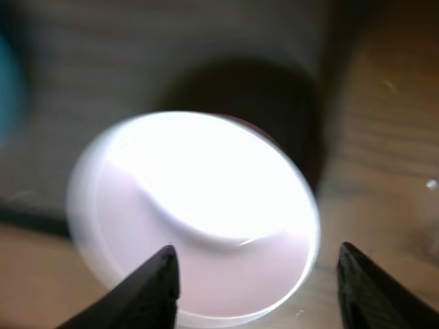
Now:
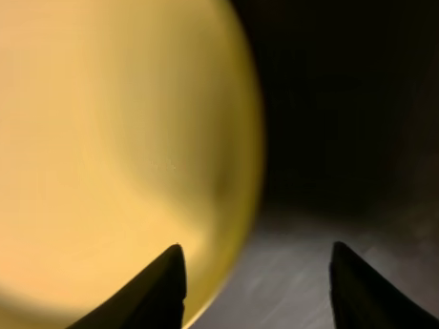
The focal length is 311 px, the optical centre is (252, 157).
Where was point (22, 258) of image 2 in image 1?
out of view
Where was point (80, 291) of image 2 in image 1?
out of view
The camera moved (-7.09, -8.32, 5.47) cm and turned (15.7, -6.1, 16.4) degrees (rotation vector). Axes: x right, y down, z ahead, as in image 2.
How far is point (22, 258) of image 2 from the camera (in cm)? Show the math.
Same point in image 1: out of view, so can't triangulate
Estimated depth ≈ 13.8 cm
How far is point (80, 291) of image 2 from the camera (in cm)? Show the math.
Same point in image 1: out of view, so can't triangulate
Estimated depth ≈ 13.5 cm
